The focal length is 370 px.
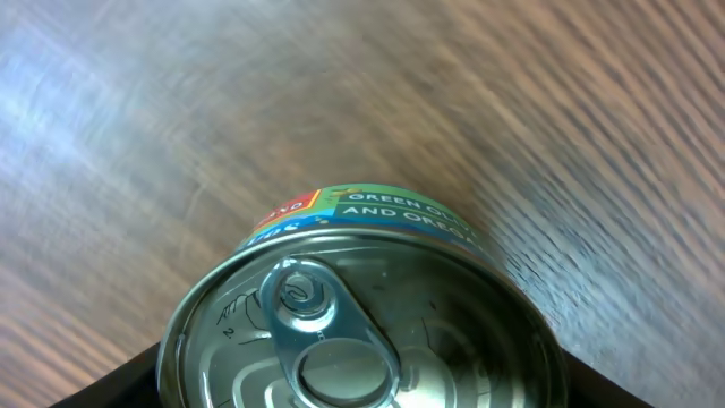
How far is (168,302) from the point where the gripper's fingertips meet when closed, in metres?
0.054

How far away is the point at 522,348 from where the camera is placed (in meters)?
0.069

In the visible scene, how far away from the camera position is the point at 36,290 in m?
0.104

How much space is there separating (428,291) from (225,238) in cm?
5.6

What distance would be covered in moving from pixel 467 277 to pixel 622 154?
0.165ft

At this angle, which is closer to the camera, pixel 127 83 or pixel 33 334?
pixel 127 83

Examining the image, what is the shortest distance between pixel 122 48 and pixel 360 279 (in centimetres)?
7.5

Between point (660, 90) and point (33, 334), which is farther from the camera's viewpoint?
point (33, 334)

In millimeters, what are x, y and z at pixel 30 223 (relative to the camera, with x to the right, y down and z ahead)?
(-89, 6, 98)

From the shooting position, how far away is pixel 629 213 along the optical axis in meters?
0.087

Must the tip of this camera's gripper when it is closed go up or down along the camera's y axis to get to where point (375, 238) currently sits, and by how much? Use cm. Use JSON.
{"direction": "up", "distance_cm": 2.8}

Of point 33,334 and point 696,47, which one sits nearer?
point 696,47

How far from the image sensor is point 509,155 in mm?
85

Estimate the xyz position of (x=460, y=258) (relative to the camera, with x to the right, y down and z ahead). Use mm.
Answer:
(18, 10, 66)

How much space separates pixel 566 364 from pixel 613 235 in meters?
0.039

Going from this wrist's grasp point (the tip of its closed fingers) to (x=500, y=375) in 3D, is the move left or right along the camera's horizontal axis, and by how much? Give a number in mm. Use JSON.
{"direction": "right", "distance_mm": 27}

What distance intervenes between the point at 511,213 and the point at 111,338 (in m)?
0.118

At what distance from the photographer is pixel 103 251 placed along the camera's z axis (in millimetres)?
99

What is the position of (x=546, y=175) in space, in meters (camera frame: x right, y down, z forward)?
(0.044, -0.006, 0.086)

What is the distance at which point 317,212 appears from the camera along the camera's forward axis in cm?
7.4

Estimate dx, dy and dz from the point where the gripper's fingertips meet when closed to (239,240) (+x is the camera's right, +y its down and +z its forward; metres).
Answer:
(-0.031, -0.025, 0.001)

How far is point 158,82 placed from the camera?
0.279 ft

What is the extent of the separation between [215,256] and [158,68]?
48mm

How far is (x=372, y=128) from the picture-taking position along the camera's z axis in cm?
8.5

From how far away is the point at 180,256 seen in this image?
9.8cm
